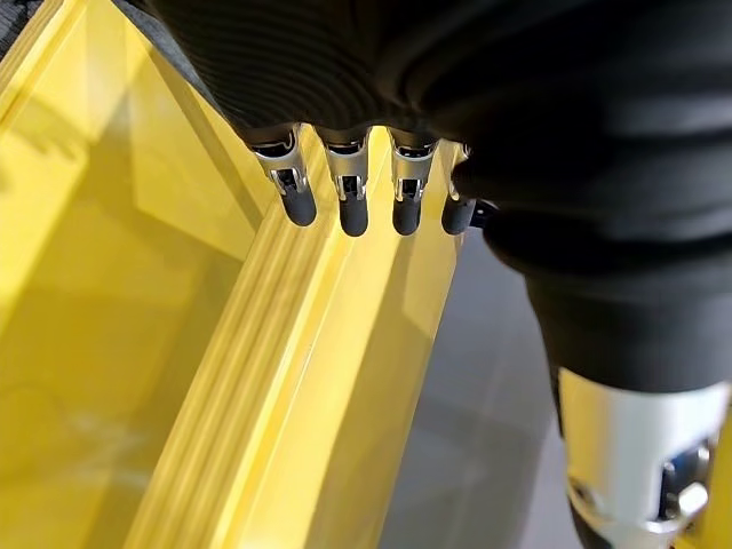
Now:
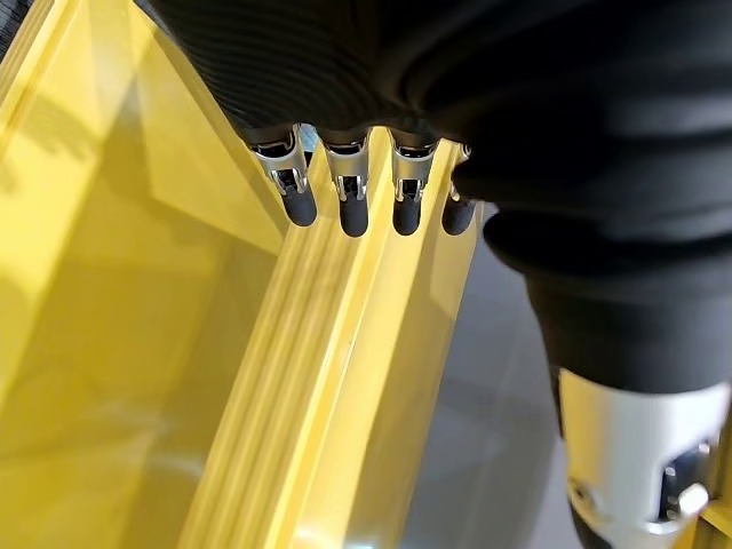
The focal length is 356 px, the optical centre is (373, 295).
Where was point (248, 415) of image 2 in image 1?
[201, 419]
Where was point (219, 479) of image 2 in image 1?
[166, 485]
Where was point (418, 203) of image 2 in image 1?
on the gripper
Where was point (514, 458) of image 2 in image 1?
[493, 485]
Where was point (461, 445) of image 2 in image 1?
[440, 470]
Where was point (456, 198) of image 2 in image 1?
on the gripper
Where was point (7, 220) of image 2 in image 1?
out of view
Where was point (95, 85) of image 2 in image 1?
[87, 96]
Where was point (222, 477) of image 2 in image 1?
[170, 483]
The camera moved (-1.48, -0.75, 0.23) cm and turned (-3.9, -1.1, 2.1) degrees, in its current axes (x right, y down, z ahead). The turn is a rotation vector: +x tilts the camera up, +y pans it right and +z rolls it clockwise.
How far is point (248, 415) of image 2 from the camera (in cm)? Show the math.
Same point in image 1: (201, 419)
Lens distortion: small
Without the rotation = (201, 419) rotated by (3.9, 1.1, -2.1) degrees = (217, 397)
Parallax in x = 217 − 248 = -31 px
Pixels from centre = 217 − 373 = -156 px
Depth = (focal length × move right − pixels from centre × move ahead) / parallax = (356 × (-1.48) − (-156) × 0.23) / (-31) = (-526.88 − (-35.88)) / (-31) = -491 / (-31) = 15.8 cm
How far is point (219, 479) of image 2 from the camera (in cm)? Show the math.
Same point in image 1: (166, 485)
Lens distortion: small
Without the rotation = (166, 485) rotated by (3.9, 1.1, -2.1) degrees = (188, 460)
Parallax in x = 188 − 219 = -31 px
Pixels from centre = 188 − 373 = -185 px
Depth = (focal length × move right − pixels from centre × move ahead) / parallax = (356 × (-1.48) − (-185) × 0.23) / (-31) = (-526.88 − (-42.55)) / (-31) = -484.33 / (-31) = 15.6 cm
